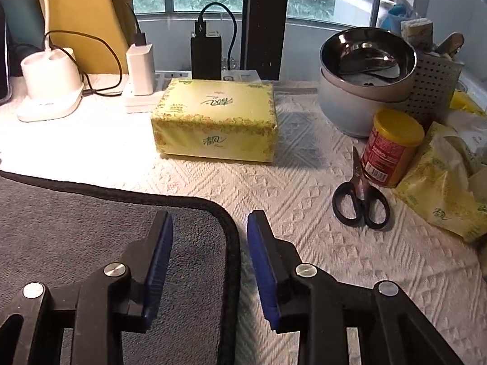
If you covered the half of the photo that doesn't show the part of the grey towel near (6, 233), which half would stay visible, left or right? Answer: left
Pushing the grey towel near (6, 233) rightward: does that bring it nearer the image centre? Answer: yes
